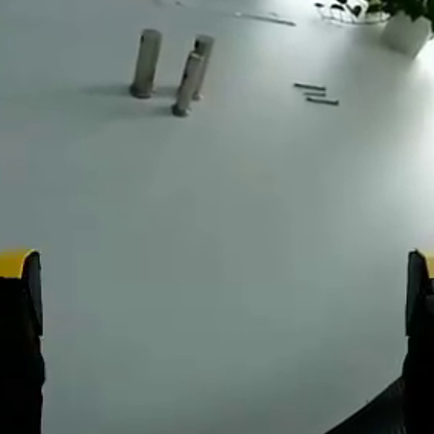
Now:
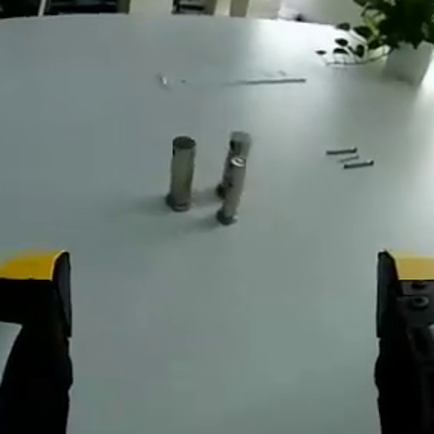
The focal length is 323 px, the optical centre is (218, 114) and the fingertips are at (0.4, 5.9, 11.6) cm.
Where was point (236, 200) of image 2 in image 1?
[190, 95]
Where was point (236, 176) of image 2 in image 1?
[192, 69]
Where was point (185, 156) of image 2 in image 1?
[150, 46]
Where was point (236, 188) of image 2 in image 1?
[190, 81]
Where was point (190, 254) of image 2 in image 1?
[137, 134]
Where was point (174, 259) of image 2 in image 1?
[122, 134]
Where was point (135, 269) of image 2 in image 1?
[84, 137]
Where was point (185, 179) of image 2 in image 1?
[149, 72]
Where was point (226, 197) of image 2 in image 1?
[182, 90]
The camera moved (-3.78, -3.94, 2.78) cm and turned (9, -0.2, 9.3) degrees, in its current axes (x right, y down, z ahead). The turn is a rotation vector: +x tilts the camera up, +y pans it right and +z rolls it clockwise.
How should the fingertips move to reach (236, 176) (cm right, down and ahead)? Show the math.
In image 1: (192, 69)
Lens distortion: small
Without the rotation = (192, 69) rotated by (-9, 0.2, -9.3) degrees = (191, 124)
Parallax in y = 124 − 176 = -52 px
Pixels from centre = 124 − 114 = 10 px
Depth = (focal length × move down − pixels from centre × move ahead) / parallax = (323 × (-3.94) − 10 × 2.78) / (-52) = (-1272.62 − 27.8) / (-52) = -1300.42 / (-52) = 25.0 cm
Right of the camera = (x − centre x) × depth / focal length = (236 − 218) × 25.0 / 323 = 1.4 cm
Down from the camera = (y − centre y) × depth / focal length = (176 − 114) × 25.0 / 323 = 4.8 cm
From the fingertips = (right, down, depth) − fingertips = (1.4, 4.8, 25.0) − (0.4, 5.9, 11.6) = (1.0, -1.1, 13.4) cm
Between the fingers? no
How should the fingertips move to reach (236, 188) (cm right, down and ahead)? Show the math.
In image 1: (190, 81)
Lens distortion: small
Without the rotation = (190, 81) rotated by (-9, 0.2, -9.3) degrees = (190, 137)
Parallax in y = 137 − 188 = -51 px
Pixels from centre = 137 − 114 = 23 px
Depth = (focal length × move down − pixels from centre × move ahead) / parallax = (323 × (-3.94) − 23 × 2.78) / (-51) = (-1272.62 − 63.94) / (-51) = -1336.56 / (-51) = 26.2 cm
Right of the camera = (x − centre x) × depth / focal length = (236 − 218) × 26.2 / 323 = 1.5 cm
Down from the camera = (y − centre y) × depth / focal length = (188 − 114) × 26.2 / 323 = 6.0 cm
From the fingertips = (right, down, depth) − fingertips = (1.5, 6.0, 26.2) − (0.4, 5.9, 11.6) = (1.1, 0.1, 14.6) cm
Between the fingers? no
